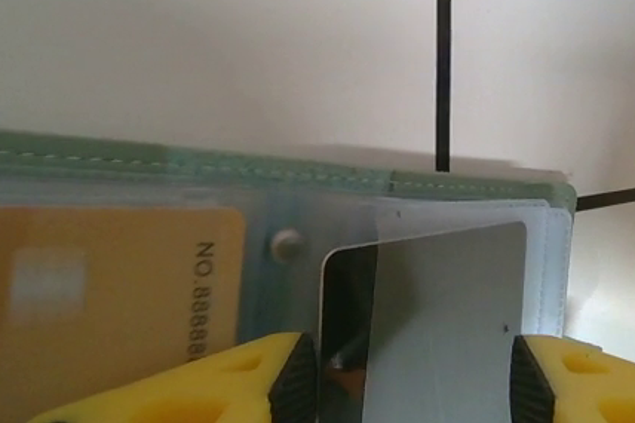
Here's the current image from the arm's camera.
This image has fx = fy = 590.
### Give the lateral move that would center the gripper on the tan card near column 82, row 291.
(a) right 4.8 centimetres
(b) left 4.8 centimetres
b

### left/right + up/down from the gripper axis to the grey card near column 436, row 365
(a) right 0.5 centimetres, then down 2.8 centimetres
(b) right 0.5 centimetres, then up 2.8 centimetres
a

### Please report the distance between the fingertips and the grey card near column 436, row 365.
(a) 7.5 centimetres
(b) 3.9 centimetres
b

